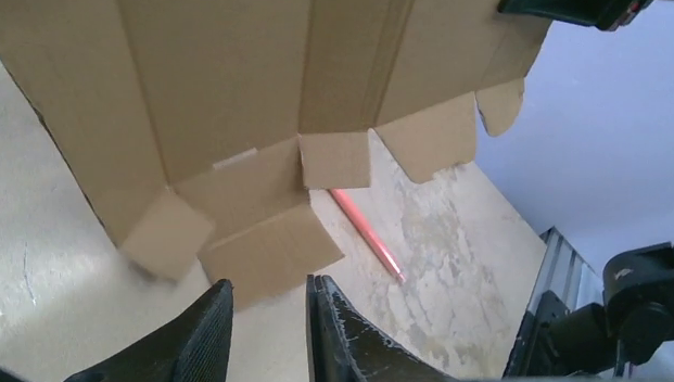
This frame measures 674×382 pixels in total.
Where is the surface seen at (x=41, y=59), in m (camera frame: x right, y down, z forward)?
(-0.102, -0.046, 0.153)

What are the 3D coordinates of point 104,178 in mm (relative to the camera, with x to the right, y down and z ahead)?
(-109, -6, 211)

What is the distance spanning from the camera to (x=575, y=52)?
0.693 meters

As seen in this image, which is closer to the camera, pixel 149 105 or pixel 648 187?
pixel 149 105

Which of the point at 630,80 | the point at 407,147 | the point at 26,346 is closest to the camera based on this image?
the point at 26,346

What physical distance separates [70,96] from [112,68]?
0.020 metres

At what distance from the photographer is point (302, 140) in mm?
298

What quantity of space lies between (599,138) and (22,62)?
0.741 metres

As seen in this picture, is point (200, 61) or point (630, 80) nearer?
point (200, 61)

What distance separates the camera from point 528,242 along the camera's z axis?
2.243ft

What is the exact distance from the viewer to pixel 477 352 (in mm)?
440

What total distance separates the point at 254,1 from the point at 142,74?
57 millimetres

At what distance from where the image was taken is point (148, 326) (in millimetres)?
251

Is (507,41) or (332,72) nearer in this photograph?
(332,72)

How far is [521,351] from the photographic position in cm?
48.4

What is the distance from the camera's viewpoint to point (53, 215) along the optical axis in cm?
25.3

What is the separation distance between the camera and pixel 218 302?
114 mm

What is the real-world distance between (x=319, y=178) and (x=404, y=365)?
0.223 meters

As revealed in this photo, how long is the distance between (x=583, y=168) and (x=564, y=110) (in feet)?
0.305

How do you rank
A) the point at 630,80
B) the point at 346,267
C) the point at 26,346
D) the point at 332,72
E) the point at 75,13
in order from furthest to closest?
1. the point at 630,80
2. the point at 346,267
3. the point at 332,72
4. the point at 26,346
5. the point at 75,13

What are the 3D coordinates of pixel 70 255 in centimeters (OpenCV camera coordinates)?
(-14.8, 3.6, 24.5)

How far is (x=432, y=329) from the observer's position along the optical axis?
417mm

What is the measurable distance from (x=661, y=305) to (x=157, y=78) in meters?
0.445
